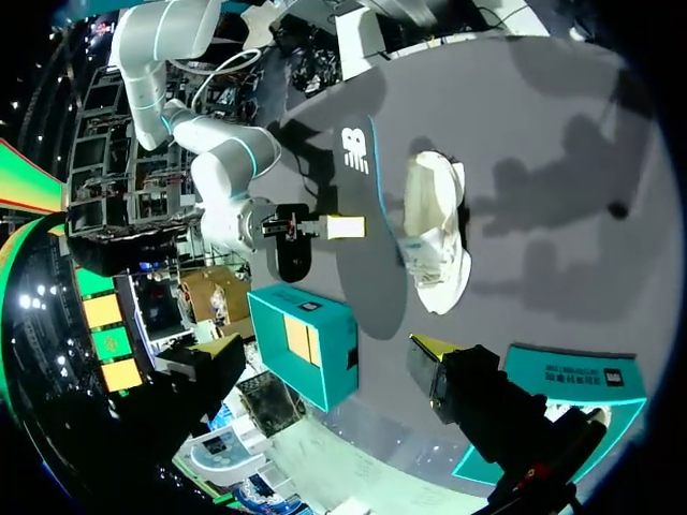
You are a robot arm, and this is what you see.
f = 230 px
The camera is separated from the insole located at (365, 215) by 239 millimetres.
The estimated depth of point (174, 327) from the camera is 4799 millimetres.
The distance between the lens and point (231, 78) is 1946 millimetres.
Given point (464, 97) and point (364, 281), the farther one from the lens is point (464, 97).
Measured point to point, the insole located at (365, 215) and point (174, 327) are 6622 millimetres apart.
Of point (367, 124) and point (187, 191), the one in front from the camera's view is point (367, 124).
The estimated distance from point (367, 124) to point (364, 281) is 174 millimetres.
